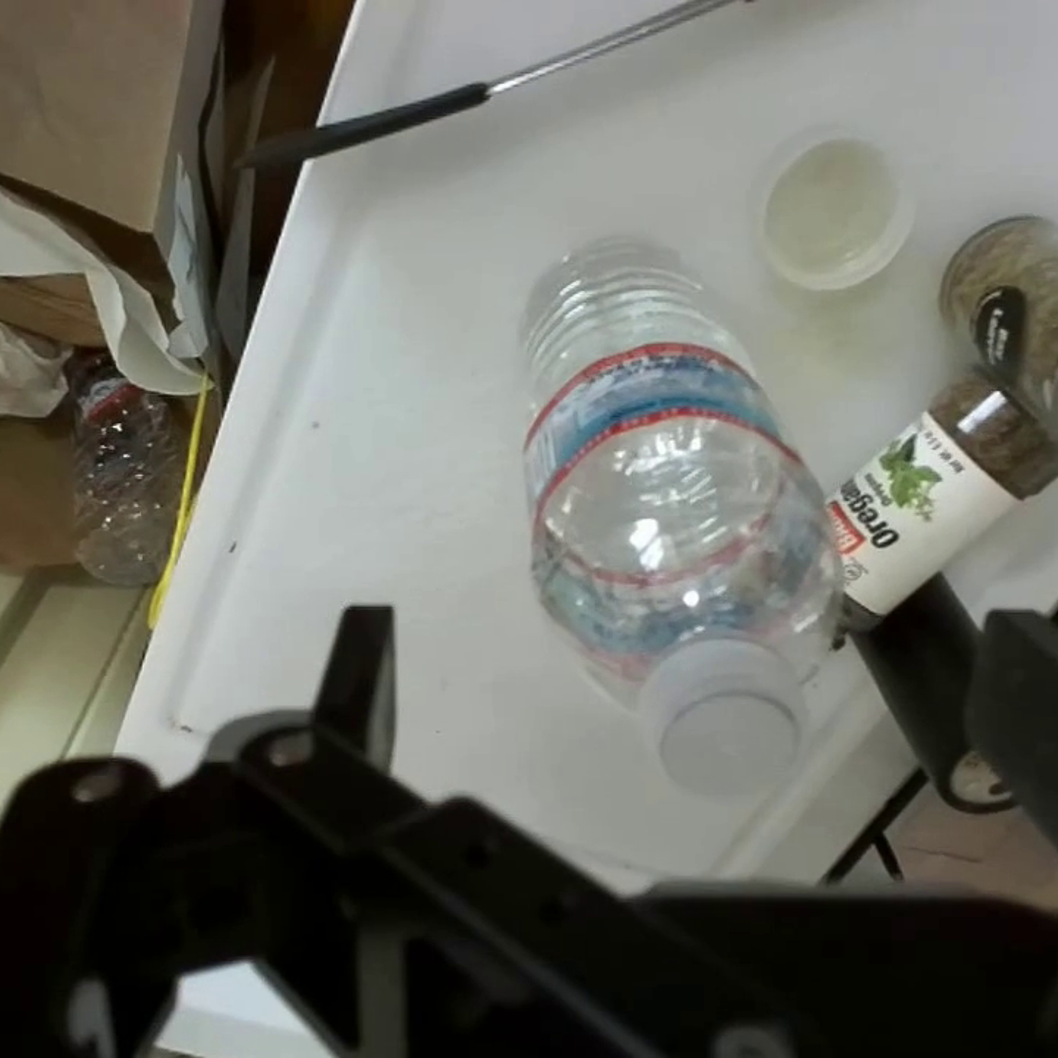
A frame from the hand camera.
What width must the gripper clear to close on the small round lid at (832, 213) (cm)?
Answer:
~4.5 cm.
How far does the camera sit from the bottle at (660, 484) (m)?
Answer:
~0.208 m.
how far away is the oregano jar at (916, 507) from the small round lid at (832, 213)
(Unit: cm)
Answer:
~9.5 cm.
